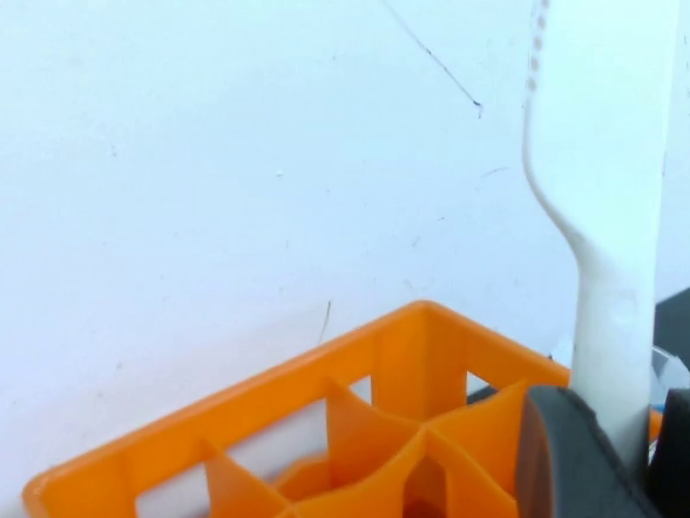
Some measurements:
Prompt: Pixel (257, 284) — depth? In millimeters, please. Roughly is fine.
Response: Approximately 363 mm.

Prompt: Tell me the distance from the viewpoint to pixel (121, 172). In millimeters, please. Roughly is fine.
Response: Somewhere near 304 mm.

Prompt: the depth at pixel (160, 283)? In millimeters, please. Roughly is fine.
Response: Pixel (160, 283) sits about 331 mm away.

